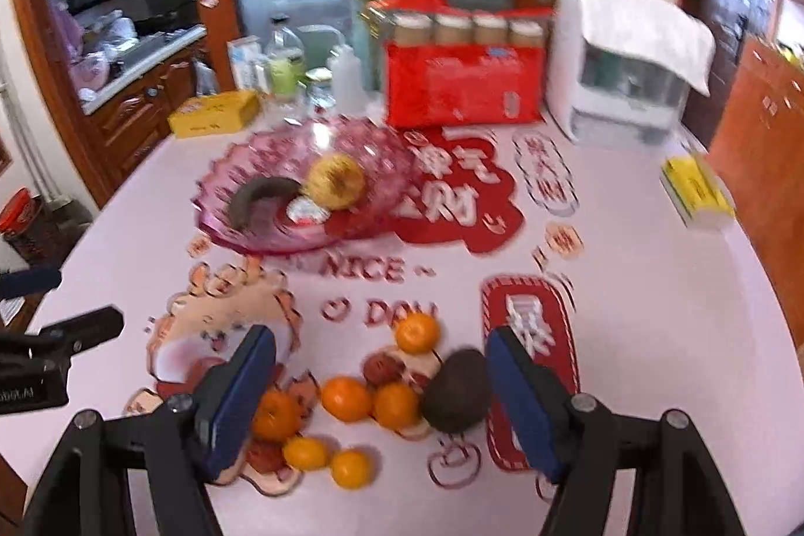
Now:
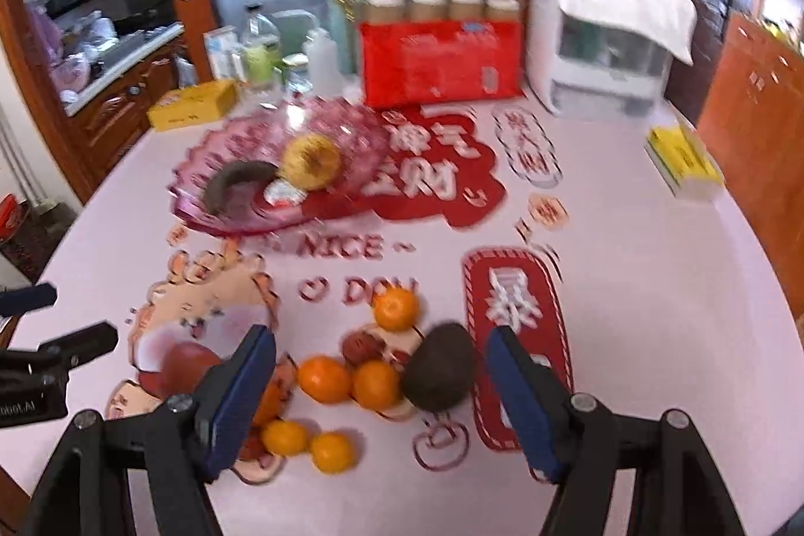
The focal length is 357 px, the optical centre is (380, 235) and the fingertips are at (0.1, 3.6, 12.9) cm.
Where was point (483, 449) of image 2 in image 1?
[494, 469]
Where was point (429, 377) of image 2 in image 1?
[447, 401]
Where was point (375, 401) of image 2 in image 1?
[394, 420]
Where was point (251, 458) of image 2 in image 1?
[268, 471]
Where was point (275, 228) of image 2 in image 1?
[301, 249]
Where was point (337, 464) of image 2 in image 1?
[355, 480]
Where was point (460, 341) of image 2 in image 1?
[477, 367]
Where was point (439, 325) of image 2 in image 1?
[457, 351]
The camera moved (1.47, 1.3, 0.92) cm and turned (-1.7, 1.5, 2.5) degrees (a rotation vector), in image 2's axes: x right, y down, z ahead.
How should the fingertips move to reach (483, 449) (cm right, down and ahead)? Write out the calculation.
Same point in image 1: (494, 469)
Lens distortion: too large to triangulate
Depth ≈ 23.6 cm
Right of the camera ≈ 8.1 cm
Down from the camera ≈ 16.9 cm
Offset = (right, down, depth) - fingertips = (8.1, 16.9, 23.6) - (0.1, 3.6, 12.9) = (8.0, 13.3, 10.7) cm
Would closing now pinch that exact spot? no
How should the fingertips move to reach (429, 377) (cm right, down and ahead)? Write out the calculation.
Same point in image 1: (447, 401)
Lens distortion: too large to triangulate
Depth ≈ 23.7 cm
Right of the camera ≈ 3.5 cm
Down from the camera ≈ 10.1 cm
Offset = (right, down, depth) - fingertips = (3.5, 10.1, 23.7) - (0.1, 3.6, 12.9) = (3.4, 6.5, 10.8) cm
Would closing now pinch that exact spot? no
